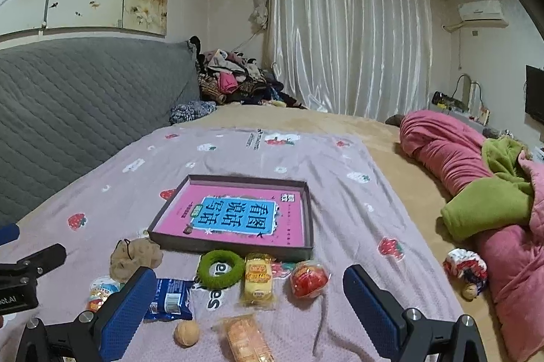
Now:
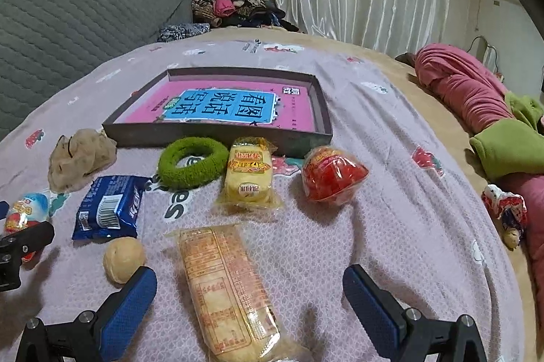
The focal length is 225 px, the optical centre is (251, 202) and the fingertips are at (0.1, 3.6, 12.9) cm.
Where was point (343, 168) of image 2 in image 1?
[313, 280]
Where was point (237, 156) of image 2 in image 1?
[251, 270]
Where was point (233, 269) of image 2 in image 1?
[252, 337]
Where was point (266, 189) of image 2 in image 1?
[268, 293]
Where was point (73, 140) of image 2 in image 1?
[131, 246]
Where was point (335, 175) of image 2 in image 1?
[308, 284]
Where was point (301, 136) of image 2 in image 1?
[292, 249]
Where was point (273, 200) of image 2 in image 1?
[272, 297]
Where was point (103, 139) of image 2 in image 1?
[154, 247]
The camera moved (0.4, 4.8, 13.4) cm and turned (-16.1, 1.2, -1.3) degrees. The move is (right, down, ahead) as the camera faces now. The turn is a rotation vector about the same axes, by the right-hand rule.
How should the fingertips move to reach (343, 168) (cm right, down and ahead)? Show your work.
In image 1: (313, 280)
Lens distortion: too large to triangulate
Depth by eye ≈ 15.7 cm
Right of the camera ≈ 6.9 cm
Down from the camera ≈ -2.5 cm
From the fingertips = (right, down, depth) − fingertips = (6.9, -2.5, 15.7) − (0.1, 3.6, 12.9) = (6.8, -6.1, 2.8) cm
Would closing now pinch that exact spot? no
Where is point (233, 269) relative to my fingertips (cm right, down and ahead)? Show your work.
In image 1: (252, 337)
Lens distortion: too large to triangulate
Depth by eye ≈ 12.0 cm
Right of the camera = (x − centre x) × depth ÷ focal length = (233 − 251) × 12.0 ÷ 225 = -1.0 cm
Down from the camera = (y − centre y) × depth ÷ focal length = (269 − 202) × 12.0 ÷ 225 = 3.6 cm
From the fingertips = (right, down, depth) − fingertips = (-1.0, 3.6, 12.0) − (0.1, 3.6, 12.9) = (-1.1, 0.0, -0.9) cm
Would closing now pinch that exact spot? yes
